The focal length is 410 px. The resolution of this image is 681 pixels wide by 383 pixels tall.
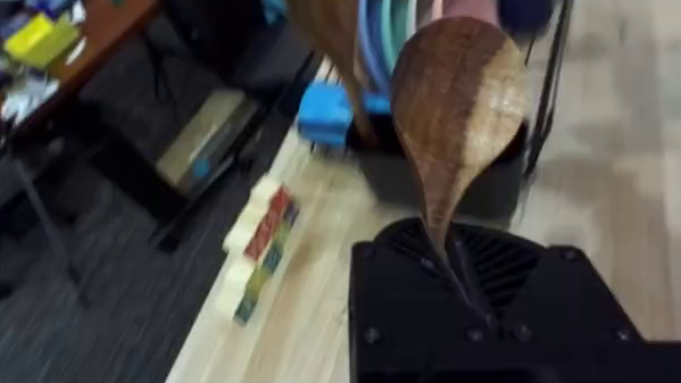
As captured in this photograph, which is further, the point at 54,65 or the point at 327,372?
the point at 54,65

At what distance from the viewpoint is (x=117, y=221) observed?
77.71 inches

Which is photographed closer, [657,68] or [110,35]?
[657,68]

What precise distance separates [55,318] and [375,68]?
1901 millimetres

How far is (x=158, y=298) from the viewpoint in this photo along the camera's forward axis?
5.375 feet

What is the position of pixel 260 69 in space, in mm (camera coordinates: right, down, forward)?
(-287, -439, 1498)

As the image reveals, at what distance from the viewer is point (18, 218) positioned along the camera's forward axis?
2146 millimetres

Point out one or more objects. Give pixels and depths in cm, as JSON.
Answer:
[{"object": "brown wooden cooking spoon", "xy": [458, 99], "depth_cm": 20.5}]

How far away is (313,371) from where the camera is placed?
40.2 centimetres

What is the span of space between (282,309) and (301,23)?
0.953 ft

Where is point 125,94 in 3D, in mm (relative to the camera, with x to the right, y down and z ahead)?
(-1322, -595, 2553)

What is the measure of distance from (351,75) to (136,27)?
47.53 inches

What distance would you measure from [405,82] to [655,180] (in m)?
0.347

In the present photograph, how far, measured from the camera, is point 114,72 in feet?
9.104

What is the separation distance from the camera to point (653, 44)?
50.3 cm

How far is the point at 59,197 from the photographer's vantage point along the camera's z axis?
7.297ft

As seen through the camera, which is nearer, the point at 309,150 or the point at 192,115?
the point at 309,150

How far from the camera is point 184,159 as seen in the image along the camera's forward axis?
6.122 ft
